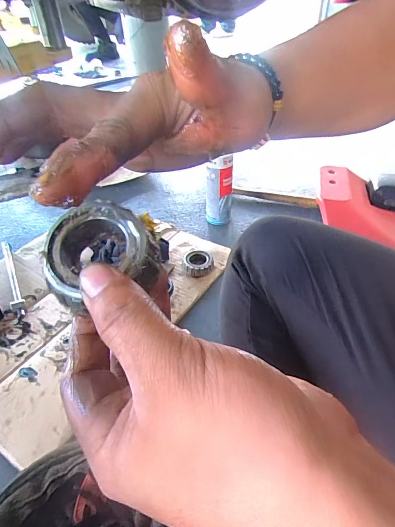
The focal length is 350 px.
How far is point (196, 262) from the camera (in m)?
0.759
